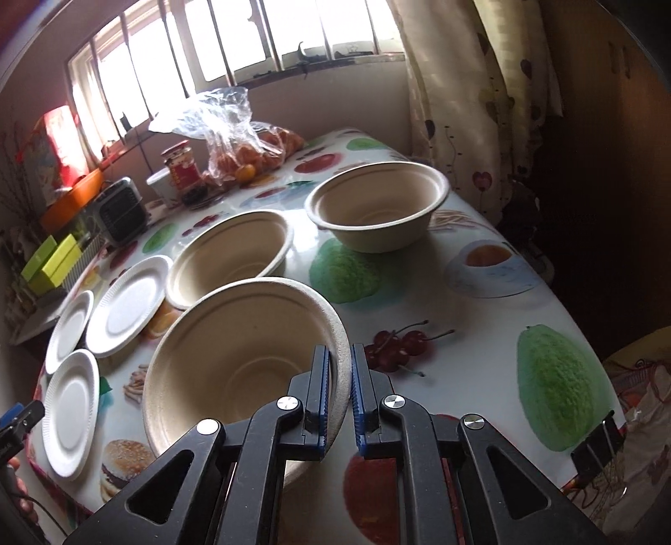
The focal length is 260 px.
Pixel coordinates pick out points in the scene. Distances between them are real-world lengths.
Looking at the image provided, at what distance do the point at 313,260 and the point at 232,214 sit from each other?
208 mm

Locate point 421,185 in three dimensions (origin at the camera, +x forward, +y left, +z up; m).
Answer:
(0.235, -0.087, 0.101)

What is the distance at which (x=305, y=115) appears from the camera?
600 mm

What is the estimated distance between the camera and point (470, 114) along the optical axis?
366mm

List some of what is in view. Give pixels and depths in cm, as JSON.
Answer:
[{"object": "curtain", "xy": [461, 105], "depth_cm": 36.5}]

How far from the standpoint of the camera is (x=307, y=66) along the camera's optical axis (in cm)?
51.4

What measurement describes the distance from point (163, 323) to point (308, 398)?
231mm

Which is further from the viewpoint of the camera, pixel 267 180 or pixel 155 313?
pixel 267 180

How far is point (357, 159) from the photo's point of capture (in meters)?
0.409

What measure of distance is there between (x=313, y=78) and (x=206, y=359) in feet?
2.365

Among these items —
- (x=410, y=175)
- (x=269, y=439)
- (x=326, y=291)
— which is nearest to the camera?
(x=269, y=439)

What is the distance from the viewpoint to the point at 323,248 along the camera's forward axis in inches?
10.26

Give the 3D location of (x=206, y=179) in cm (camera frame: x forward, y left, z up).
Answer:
(47.9, 28.0, 23.1)

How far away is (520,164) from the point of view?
2.068ft

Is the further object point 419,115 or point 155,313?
point 419,115

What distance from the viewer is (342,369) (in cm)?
10.5

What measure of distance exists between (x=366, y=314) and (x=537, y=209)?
66.0cm

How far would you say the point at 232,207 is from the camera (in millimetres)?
396
